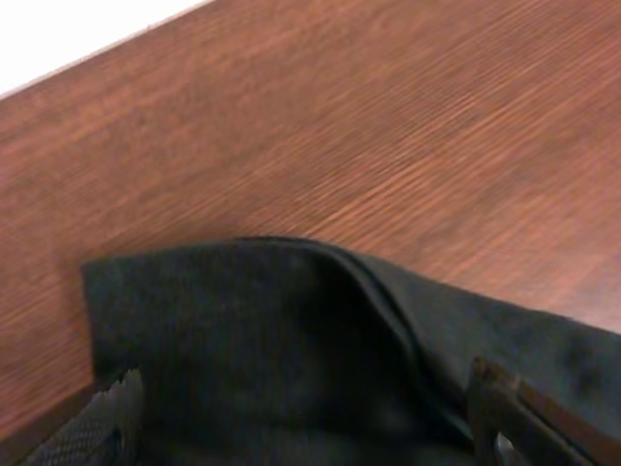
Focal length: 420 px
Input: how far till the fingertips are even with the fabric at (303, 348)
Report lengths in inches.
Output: ~1.0 in
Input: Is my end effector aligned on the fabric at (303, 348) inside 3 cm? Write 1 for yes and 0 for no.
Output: 1
